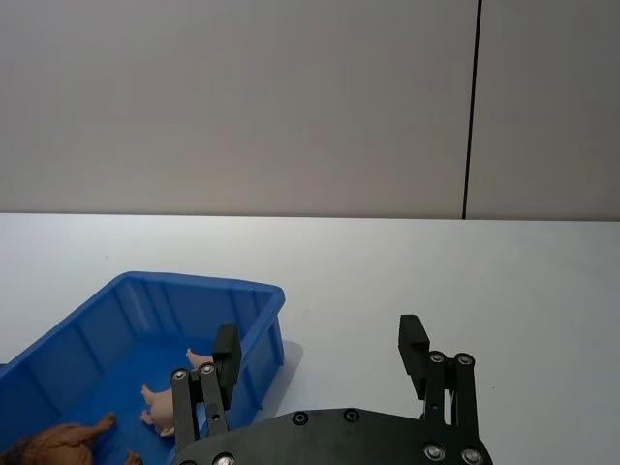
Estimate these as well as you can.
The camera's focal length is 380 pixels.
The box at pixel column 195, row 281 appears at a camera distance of three hundred fifty-three millimetres.
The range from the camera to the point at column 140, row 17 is five hundred twenty-two millimetres.
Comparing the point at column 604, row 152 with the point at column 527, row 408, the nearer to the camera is the point at column 527, row 408.
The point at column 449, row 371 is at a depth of one hundred forty-seven millimetres.
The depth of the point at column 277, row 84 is five hundred twenty-two millimetres.
